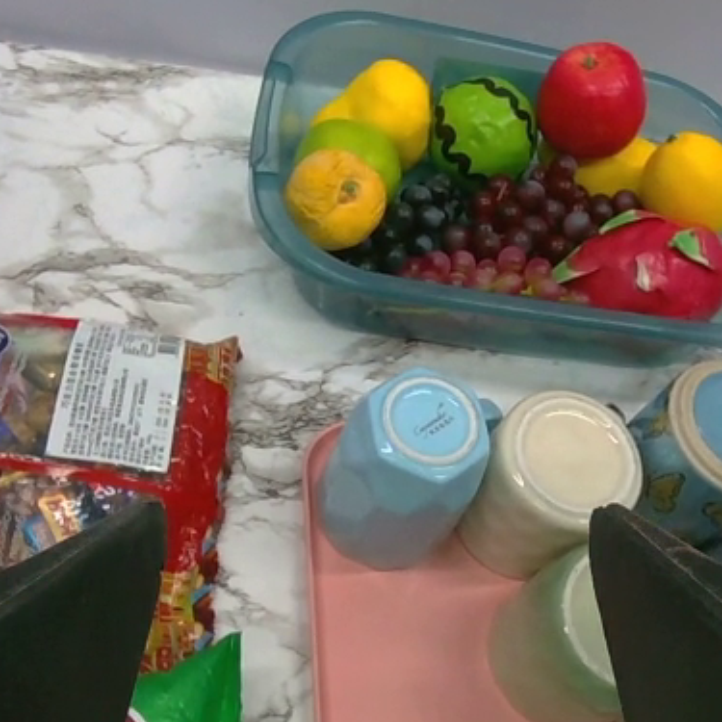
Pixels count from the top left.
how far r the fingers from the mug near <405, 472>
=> 201 millimeters
